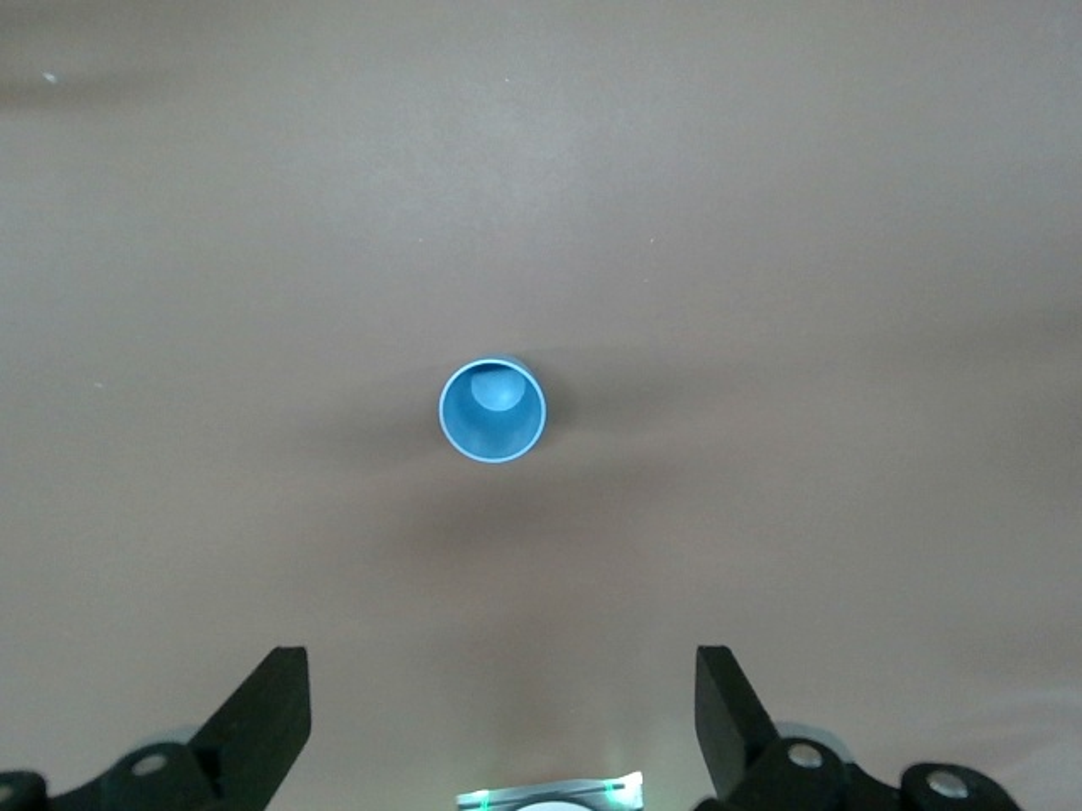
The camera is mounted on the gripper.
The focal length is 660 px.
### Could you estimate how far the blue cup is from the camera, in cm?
59.0

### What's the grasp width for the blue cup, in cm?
8.6

